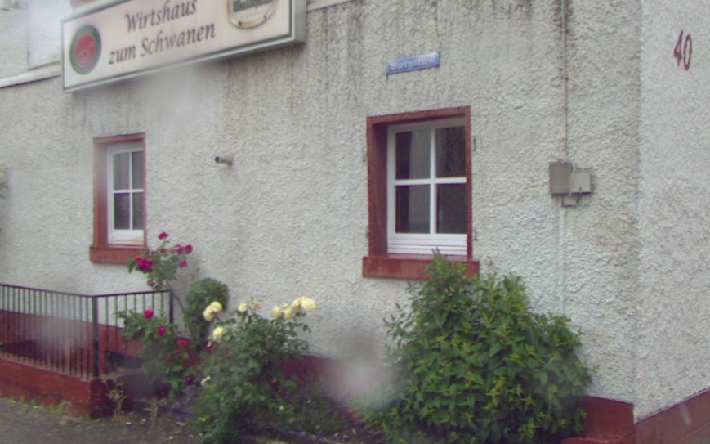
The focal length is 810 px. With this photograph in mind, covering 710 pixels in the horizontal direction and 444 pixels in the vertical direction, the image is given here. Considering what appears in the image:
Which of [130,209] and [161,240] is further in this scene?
[130,209]

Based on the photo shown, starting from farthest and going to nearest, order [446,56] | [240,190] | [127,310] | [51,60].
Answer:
1. [51,60]
2. [127,310]
3. [240,190]
4. [446,56]

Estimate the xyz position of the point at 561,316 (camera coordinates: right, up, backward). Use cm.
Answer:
(130, -58, -534)

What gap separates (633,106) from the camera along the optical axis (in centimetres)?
509

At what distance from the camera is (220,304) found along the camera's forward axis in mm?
6567

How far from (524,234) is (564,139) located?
2.12 ft

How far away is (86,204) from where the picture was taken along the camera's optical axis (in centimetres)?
877

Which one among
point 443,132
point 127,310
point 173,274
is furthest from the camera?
point 127,310

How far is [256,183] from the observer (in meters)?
7.06

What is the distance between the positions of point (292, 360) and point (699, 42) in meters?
3.77

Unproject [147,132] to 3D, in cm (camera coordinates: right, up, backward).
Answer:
(-210, 86, -802)

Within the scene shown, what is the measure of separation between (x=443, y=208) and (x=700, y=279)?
179 centimetres

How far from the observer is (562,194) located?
212 inches

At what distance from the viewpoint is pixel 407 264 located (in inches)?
238

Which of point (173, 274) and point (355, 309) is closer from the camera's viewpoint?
point (355, 309)

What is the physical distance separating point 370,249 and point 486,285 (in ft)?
3.57

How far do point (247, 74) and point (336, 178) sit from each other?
4.38 feet

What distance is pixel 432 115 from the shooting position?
19.9 feet

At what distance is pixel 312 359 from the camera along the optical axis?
6684 mm

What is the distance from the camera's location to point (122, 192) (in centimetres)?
888

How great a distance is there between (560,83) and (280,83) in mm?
2429

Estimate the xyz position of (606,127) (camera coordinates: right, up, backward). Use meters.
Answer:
(1.52, 0.55, -5.19)

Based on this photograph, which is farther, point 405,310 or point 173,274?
point 173,274
